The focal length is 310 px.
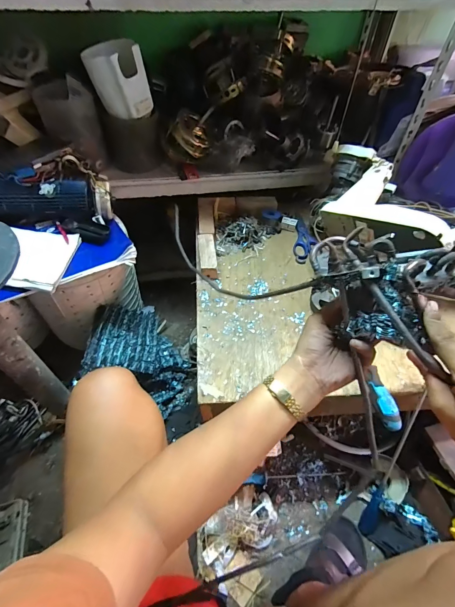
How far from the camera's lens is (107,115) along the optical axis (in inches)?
30.36

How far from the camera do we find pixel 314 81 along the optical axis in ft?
2.875

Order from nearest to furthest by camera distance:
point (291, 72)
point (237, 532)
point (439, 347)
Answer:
point (439, 347) < point (237, 532) < point (291, 72)

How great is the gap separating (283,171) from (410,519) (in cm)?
91.2

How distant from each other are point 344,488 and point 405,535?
0.463ft

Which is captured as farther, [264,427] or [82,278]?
[82,278]

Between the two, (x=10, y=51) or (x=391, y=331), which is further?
(x=10, y=51)

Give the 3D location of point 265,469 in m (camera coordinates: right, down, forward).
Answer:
(0.095, 0.415, 0.771)

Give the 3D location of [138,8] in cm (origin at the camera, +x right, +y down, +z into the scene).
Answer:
(-16.5, -55.0, 57.3)

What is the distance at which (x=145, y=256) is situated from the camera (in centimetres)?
109.2

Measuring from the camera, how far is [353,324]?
0.322 metres

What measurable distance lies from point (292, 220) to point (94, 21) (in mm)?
764

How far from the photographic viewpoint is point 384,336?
11.67 inches

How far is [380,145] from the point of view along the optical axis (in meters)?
0.876

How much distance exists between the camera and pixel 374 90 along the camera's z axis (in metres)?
0.775

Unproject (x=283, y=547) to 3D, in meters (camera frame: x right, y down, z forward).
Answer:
(0.124, 0.540, 0.682)

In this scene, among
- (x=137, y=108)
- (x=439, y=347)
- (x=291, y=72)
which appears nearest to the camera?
(x=439, y=347)

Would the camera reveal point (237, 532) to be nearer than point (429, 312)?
No

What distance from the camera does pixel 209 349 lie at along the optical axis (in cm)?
61.5

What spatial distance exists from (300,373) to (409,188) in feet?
2.890

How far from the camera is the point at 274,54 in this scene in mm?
810

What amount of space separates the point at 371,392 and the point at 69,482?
0.498 meters

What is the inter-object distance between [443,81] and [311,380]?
1.290 metres
